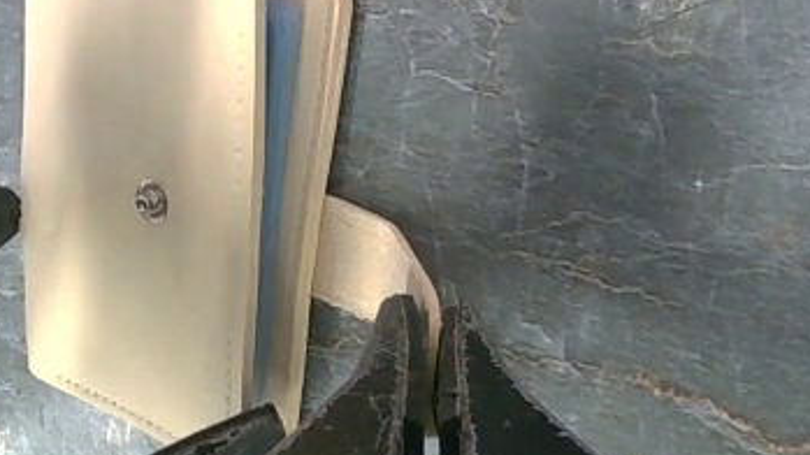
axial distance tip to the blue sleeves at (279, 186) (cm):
3.1
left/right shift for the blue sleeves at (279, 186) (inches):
left by 1.1
